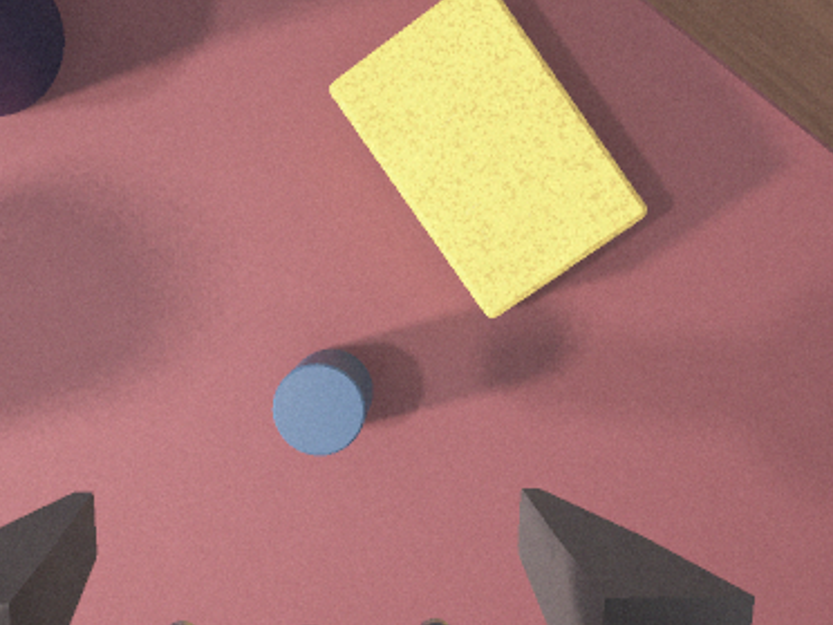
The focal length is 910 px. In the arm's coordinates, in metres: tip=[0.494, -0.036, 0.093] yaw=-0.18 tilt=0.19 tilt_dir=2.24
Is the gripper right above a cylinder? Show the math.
Cylinder: at (323, 402)
Going straight down, the gripper lands at: (360, 404)
Offset right in the image ≈ -0.012 m
Offset up in the image ≈ 0.001 m
Image right, in the arm's axes = (cos(yaw), sin(yaw)) = (cos(-0.18), sin(-0.18)) = (0.984, -0.179)
Image up, in the arm's axes = (-sin(yaw), cos(yaw)) = (0.179, 0.984)
Move = offset right · image right + offset up · image up = -0.012 · (0.984, -0.179) + 0.001 · (0.179, 0.984) = (-0.012, 0.003) m
Goal = tip + move = (0.494, -0.036) + (-0.012, 0.003) = (0.482, -0.033) m
Distance to move = √((-0.012)² + 0.003²) = 0.012 m
Lined up (within 0.02 m)? 0.012 < 0.02, so yes
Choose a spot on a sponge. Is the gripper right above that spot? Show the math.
Sponge: at (487, 146)
Going straight down, the gripper lands at: (360, 404)
Offset right in the image ≈ 0.040 m
Offset up in the image ≈ 0.084 m
Image right, in the arm's axes = (cos(yaw), sin(yaw)) = (cos(-0.18), sin(-0.18)) = (0.984, -0.179)
Image up, in the arm's axes = (-sin(yaw), cos(yaw)) = (0.179, 0.984)
Move = offset right · image right + offset up · image up = 0.040 · (0.984, -0.179) + 0.084 · (0.179, 0.984) = (0.054, 0.075) m
Goal = tip + move = (0.494, -0.036) + (0.054, 0.075) = (0.548, 0.039) m
Distance to move = √(0.054² + 0.075²) = 0.092 m
Lined up (within 0.02 m)? 0.092 ≥ 0.02, so no
